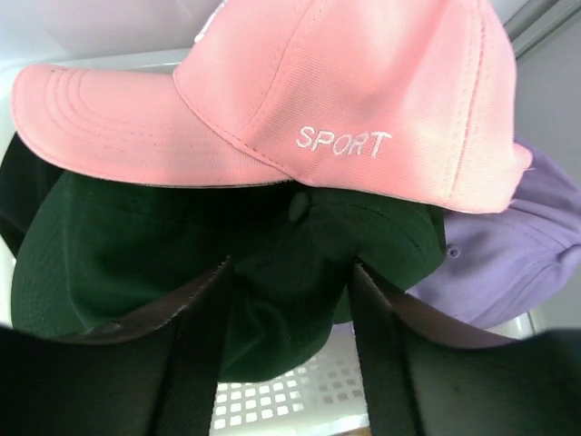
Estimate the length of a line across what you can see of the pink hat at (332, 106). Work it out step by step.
Physical span ≈ 22.9 cm
Opposite edges: (12, 106), (513, 106)
Apparent span = 513 − 12 = 501 px
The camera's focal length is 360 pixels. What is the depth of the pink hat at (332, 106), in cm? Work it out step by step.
Distance from the camera = focal length × physical span ÷ apparent span = 360 × 22.9 ÷ 501 = 16.5 cm
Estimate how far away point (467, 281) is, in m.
0.20
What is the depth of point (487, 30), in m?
0.14
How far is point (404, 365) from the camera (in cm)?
7.7
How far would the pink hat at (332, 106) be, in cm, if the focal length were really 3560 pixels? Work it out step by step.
Distance from the camera = focal length × physical span ÷ apparent span = 3560 × 22.9 ÷ 501 = 162.7 cm
